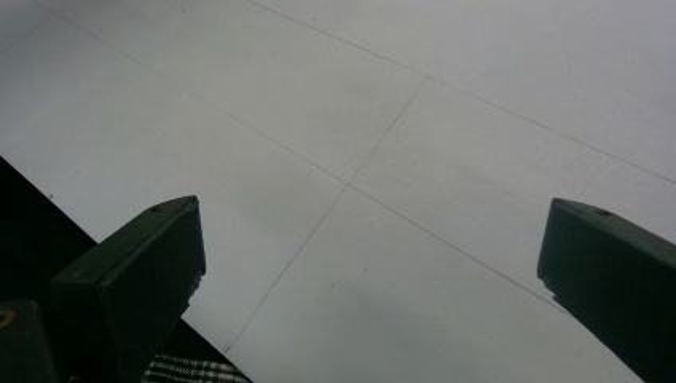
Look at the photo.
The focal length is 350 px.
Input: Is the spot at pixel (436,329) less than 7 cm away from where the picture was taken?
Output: No.
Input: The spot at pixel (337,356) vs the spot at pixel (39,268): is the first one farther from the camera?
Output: No.
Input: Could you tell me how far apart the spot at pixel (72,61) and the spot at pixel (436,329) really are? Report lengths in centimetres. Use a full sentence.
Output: The vector from the spot at pixel (72,61) to the spot at pixel (436,329) has a length of 32.1 cm.
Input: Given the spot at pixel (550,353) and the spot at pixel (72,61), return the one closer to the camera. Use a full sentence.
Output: Out of the spot at pixel (550,353) and the spot at pixel (72,61), closest to the camera is the spot at pixel (550,353).
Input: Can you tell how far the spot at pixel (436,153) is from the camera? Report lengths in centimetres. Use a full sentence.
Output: As far as I can tell, the spot at pixel (436,153) is 20.3 cm from the camera.
